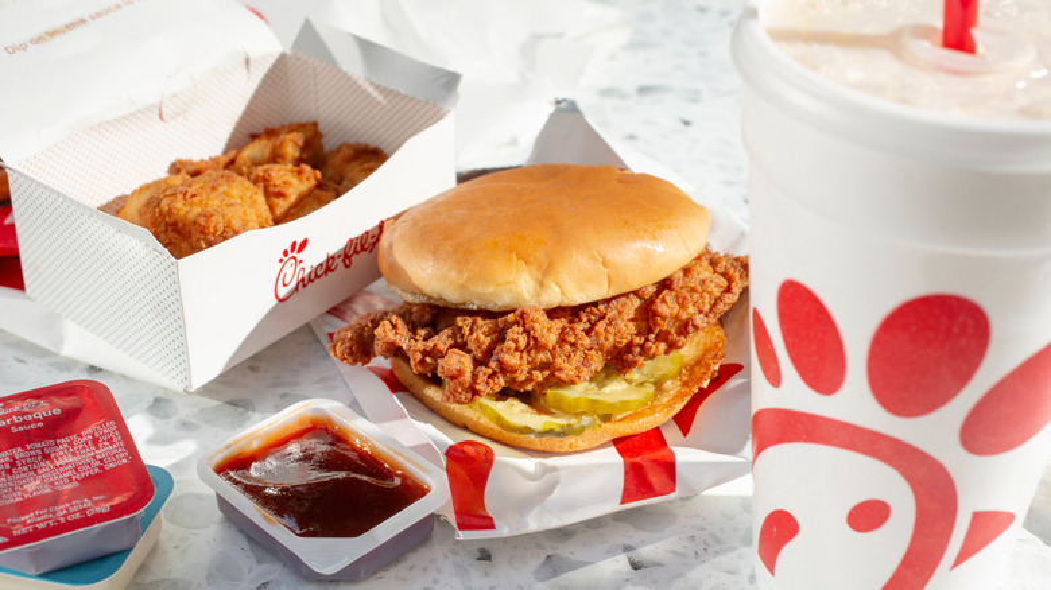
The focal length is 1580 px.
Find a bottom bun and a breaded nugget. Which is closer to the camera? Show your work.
Bottom bun: at (607, 431), depth ≈ 48.4 cm
Breaded nugget: at (205, 212), depth ≈ 54.1 cm
Comparison: 48.4 < 54.1
Answer: bottom bun
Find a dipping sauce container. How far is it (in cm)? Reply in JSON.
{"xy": [325, 490], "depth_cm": 45.2}
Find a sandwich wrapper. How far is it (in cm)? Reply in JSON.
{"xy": [590, 473], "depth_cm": 47.1}
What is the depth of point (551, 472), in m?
0.472
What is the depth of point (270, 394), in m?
0.525
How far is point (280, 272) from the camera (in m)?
0.515
